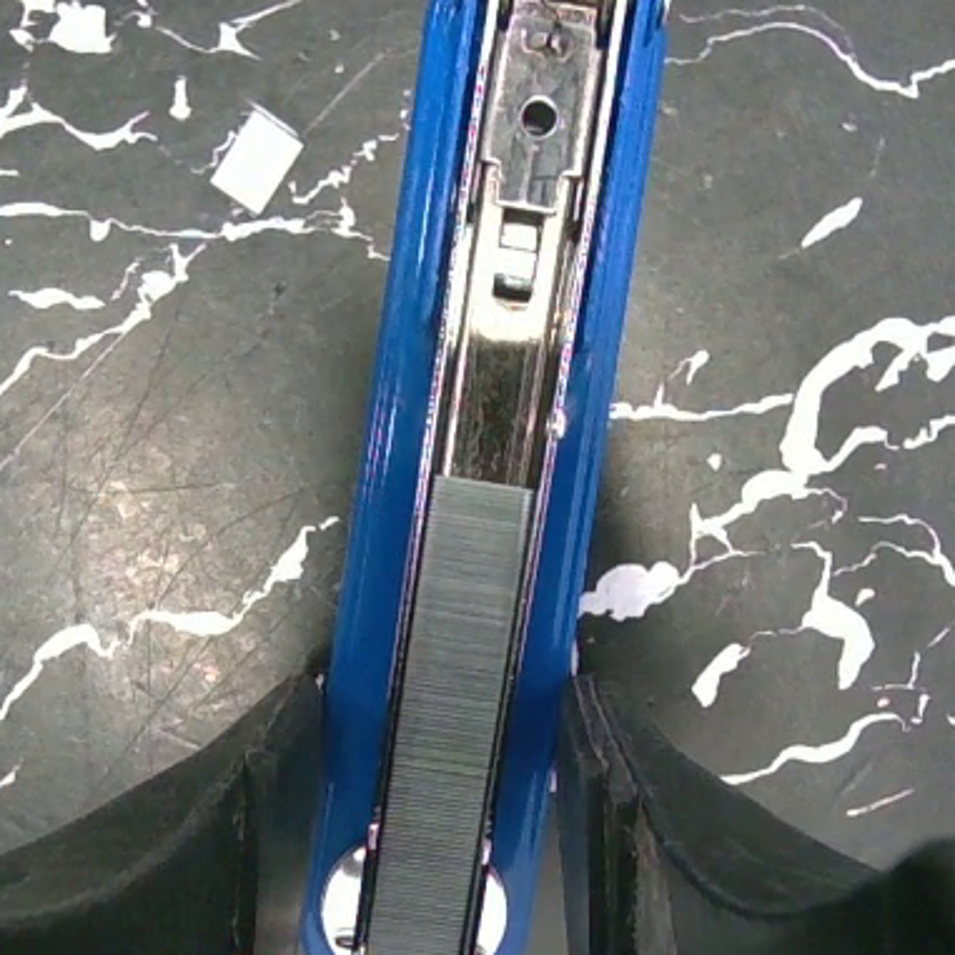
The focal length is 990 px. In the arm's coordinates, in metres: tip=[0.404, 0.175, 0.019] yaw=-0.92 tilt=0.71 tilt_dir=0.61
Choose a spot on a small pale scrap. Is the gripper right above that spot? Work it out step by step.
Small pale scrap: pixel (264, 146)
Spot straight below the gripper: (444, 691)
Offset right in the picture ≈ -0.025 m
Offset up in the picture ≈ 0.078 m
Picture right, in the arm's axes = (cos(yaw), sin(yaw)) = (cos(-0.92), sin(-0.92)) = (0.606, -0.796)
Picture up, in the arm's axes = (-sin(yaw), cos(yaw)) = (0.796, 0.606)
Move = offset right · picture right + offset up · picture up = -0.025 · (0.606, -0.796) + 0.078 · (0.796, 0.606) = (0.047, 0.067) m
New position = tip + move = (0.404, 0.175) + (0.047, 0.067) = (0.451, 0.242) m
Distance to move = √(0.047² + 0.067²) = 0.082 m
Lined up (within 0.02 m)? 0.082 ≥ 0.02, so no
